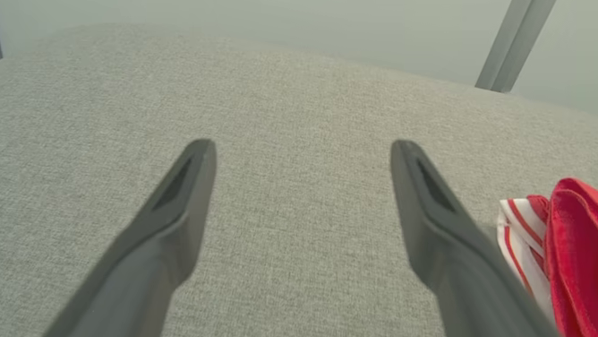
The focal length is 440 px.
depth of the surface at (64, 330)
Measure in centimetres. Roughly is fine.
roughly 6 centimetres

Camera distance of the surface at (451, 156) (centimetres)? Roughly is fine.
roughly 34 centimetres

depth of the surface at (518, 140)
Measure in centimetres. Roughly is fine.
roughly 38 centimetres

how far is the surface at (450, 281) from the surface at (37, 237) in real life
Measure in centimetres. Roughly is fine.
roughly 22 centimetres

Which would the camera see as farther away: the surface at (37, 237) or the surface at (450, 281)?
the surface at (37, 237)

